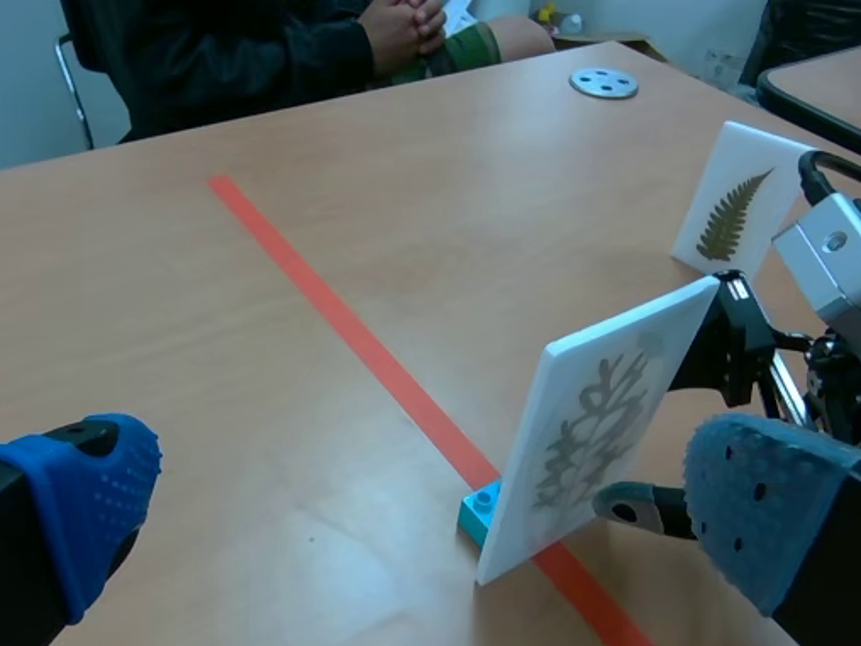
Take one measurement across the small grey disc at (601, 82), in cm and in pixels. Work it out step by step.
Actual span: about 7.0 cm
Opposite edges: (570, 79), (637, 87)
Span in pixels = sqrt((637 - 570)^2 + (87 - 79)^2) = 67 px
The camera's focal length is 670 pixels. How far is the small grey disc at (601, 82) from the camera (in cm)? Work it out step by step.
Distance from the camera = focal length * actual span / span in pixels = 670 * 7.0 / 67 = 70.0 cm
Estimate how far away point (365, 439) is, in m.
0.373
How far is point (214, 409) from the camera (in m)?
0.383
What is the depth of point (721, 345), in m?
0.282
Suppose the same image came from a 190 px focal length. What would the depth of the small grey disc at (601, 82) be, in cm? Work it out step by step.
Distance from the camera = focal length * actual span / span in pixels = 190 * 7.0 / 67 = 19.9 cm
